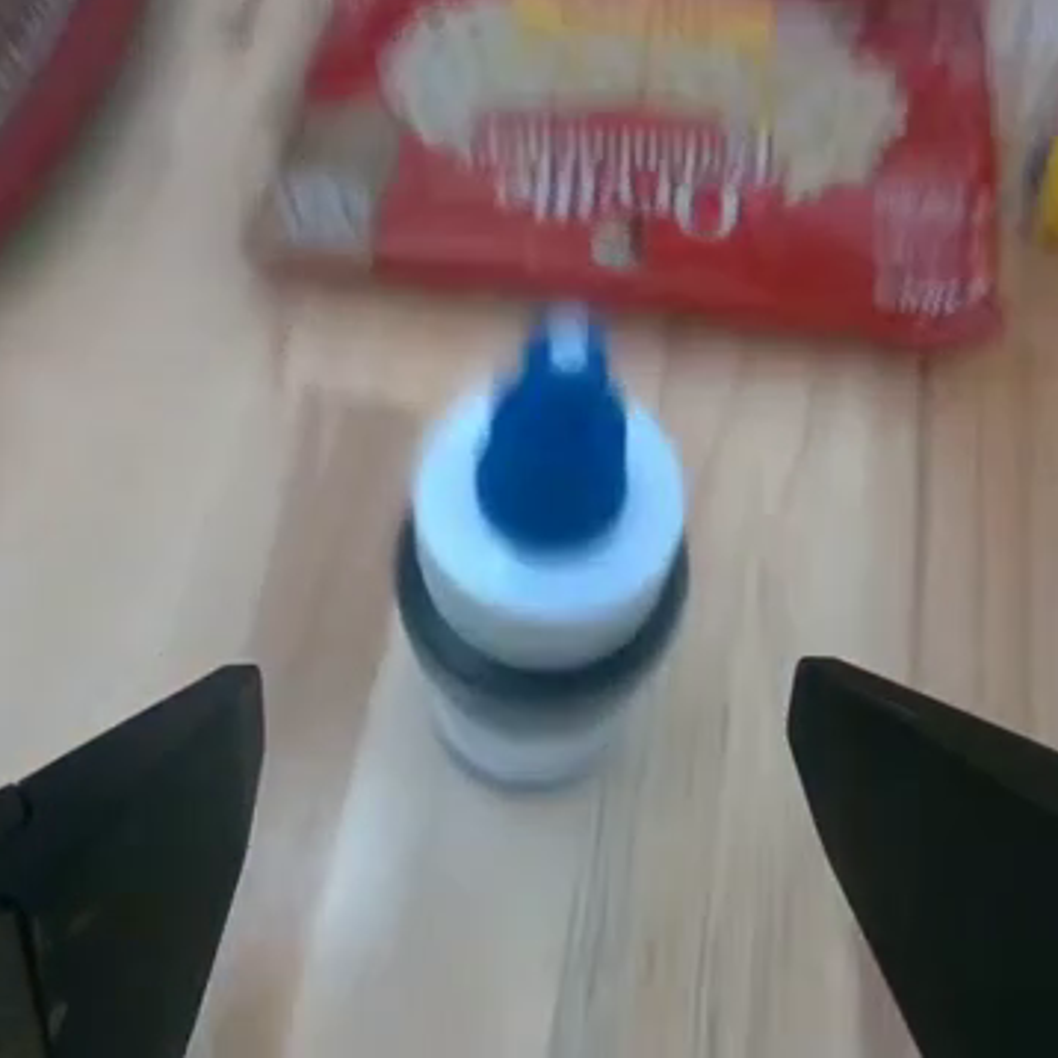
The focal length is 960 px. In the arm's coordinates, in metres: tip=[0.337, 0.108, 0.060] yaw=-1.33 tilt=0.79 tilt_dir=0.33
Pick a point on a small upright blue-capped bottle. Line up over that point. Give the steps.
Small upright blue-capped bottle: pixel (533, 586)
Where the gripper would land: (541, 702)
Error right in the picture ~ -0.001 m
Error up in the picture ~ 0.005 m
Picture right, in the arm's axes = (cos(yaw), sin(yaw)) = (cos(-1.33), sin(-1.33)) = (0.238, -0.971)
Picture up, in the arm's axes = (-sin(yaw), cos(yaw)) = (0.971, 0.238)
Move = error right * picture right + error up * picture up = -0.001 * (0.238, -0.971) + 0.005 * (0.971, 0.238) = (0.005, 0.002) m
New position = tip + move = (0.337, 0.108) + (0.005, 0.002) = (0.342, 0.110) m
Distance to move = sqrt(0.005**2 + 0.002**2) = 0.005 m
Lined up before the move (within 0.02 m)? 0.005 < 0.02, so yes
